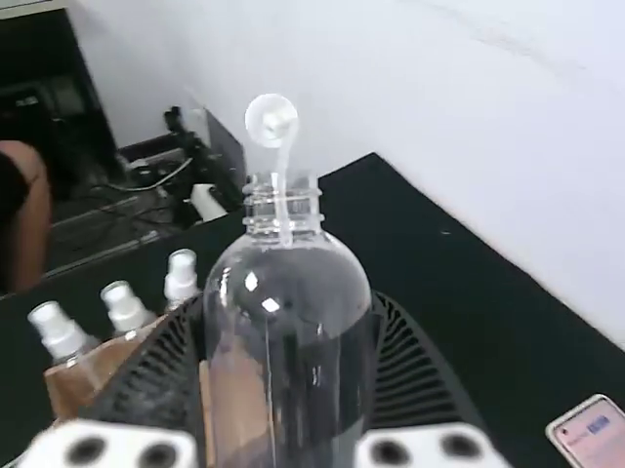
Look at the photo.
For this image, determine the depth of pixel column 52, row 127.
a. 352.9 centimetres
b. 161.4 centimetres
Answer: b.
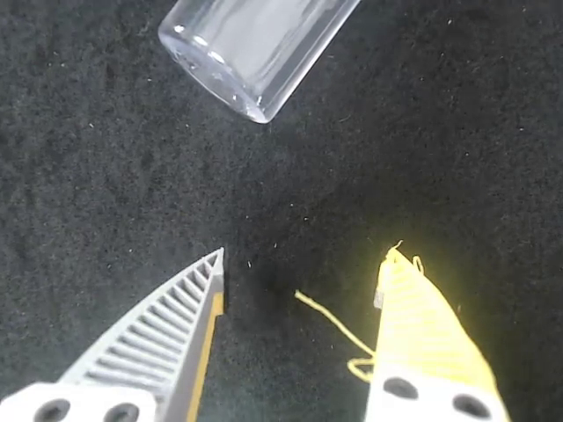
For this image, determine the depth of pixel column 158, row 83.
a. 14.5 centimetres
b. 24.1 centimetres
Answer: a.
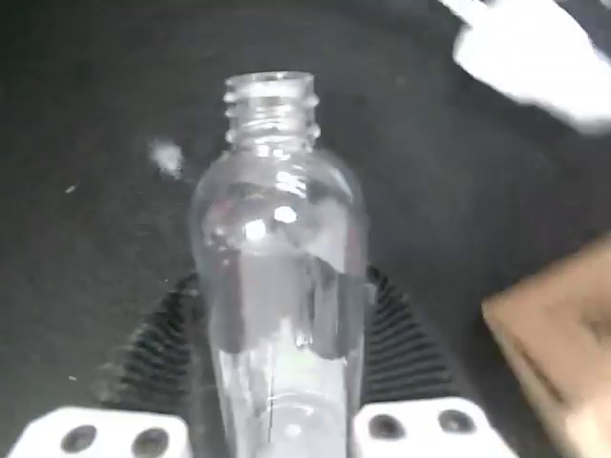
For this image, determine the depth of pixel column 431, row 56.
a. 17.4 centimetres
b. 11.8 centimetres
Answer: b.
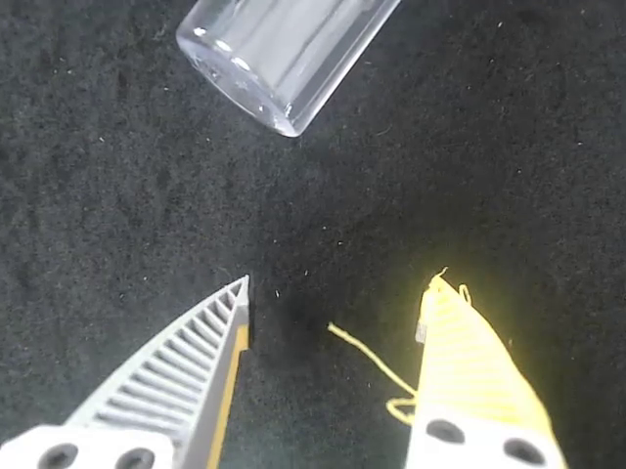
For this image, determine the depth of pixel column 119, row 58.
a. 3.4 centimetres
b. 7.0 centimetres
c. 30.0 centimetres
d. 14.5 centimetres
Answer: d.
